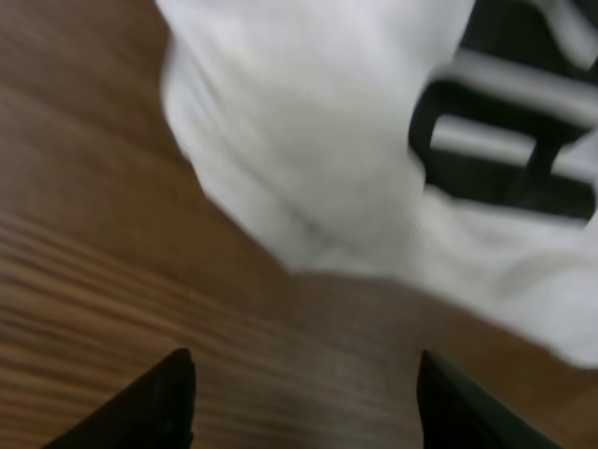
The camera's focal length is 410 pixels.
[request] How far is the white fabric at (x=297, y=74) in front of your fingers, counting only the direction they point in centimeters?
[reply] 7.0 centimetres
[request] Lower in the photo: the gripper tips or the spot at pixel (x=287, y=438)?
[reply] the spot at pixel (x=287, y=438)
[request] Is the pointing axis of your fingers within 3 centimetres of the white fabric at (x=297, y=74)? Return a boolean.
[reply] false
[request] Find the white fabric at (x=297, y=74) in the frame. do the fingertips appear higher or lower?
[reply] lower
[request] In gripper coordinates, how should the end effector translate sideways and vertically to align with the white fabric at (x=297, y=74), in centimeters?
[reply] 0.3 centimetres left; 5.8 centimetres up
